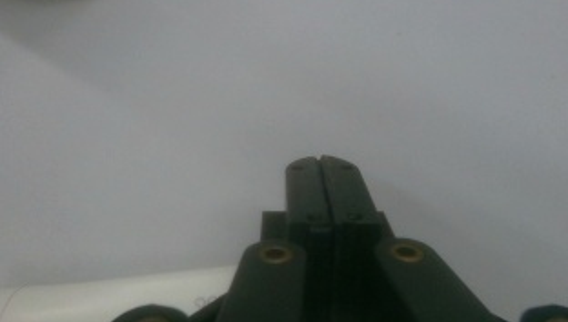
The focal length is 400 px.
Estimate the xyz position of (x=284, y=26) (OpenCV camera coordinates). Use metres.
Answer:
(0.000, -0.062, 0.182)

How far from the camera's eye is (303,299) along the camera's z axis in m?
0.060

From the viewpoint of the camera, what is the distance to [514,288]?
123mm

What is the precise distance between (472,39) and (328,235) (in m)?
0.147

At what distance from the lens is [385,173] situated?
0.143 meters

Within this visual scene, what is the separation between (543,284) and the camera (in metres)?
0.123

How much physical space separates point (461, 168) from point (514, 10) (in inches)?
3.97

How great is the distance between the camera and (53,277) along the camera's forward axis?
4.76 inches

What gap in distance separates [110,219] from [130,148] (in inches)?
1.11

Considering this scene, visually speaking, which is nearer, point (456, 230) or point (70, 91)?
point (456, 230)

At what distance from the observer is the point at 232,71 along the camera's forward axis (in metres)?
0.167

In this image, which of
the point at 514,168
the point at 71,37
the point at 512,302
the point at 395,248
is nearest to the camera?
the point at 395,248

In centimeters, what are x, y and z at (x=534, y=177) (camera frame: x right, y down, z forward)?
(9.1, 0.6, 14.3)

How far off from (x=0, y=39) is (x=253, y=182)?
0.440ft

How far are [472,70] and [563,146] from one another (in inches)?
1.84

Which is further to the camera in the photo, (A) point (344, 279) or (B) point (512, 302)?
(B) point (512, 302)

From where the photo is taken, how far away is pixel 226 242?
0.128 meters

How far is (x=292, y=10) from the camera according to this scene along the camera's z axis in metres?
0.188

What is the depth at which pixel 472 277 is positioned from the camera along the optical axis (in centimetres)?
12.4

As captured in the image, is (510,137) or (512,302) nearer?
(512,302)

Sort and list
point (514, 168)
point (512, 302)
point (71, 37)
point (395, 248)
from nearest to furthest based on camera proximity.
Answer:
1. point (395, 248)
2. point (512, 302)
3. point (514, 168)
4. point (71, 37)

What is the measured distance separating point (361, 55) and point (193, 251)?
0.357 ft

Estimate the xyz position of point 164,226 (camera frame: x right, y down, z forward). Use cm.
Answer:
(-3.9, 2.2, 13.0)
